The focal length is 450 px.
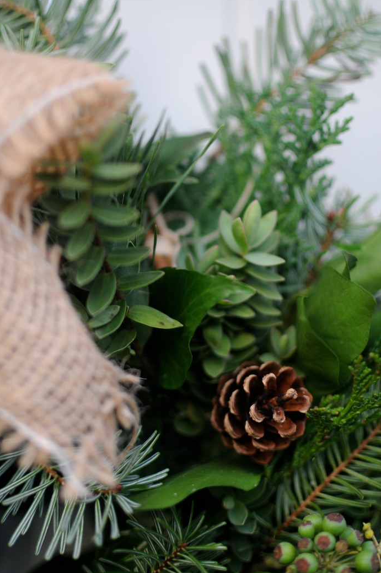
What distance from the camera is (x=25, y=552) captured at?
37cm

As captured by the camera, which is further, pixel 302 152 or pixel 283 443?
pixel 302 152

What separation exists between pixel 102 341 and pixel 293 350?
0.43 ft

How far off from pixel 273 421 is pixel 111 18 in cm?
32

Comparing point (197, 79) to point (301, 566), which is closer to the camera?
point (301, 566)

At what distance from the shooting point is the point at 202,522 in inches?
10.9

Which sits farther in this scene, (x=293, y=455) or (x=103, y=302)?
(x=293, y=455)

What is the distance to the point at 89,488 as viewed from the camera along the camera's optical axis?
24 centimetres

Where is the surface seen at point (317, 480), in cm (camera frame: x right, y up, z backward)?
(8, -12, -29)

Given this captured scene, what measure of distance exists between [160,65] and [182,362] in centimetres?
38

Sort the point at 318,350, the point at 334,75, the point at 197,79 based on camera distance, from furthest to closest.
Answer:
the point at 197,79 > the point at 334,75 > the point at 318,350

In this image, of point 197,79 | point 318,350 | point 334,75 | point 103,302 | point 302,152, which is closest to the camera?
point 103,302

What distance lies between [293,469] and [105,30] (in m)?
0.35

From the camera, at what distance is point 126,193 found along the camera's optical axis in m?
0.27

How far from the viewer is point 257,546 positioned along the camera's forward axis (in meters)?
0.29

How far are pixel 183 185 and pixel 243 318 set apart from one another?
156mm

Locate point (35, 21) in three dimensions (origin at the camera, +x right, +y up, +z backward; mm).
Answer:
(-112, 190, -326)

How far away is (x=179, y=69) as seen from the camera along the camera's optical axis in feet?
1.68

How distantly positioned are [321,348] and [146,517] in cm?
17

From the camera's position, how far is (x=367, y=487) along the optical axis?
0.94 feet

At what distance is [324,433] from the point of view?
26 centimetres

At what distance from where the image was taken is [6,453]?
269 mm

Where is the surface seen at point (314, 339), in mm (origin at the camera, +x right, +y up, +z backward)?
(72, -31, -263)
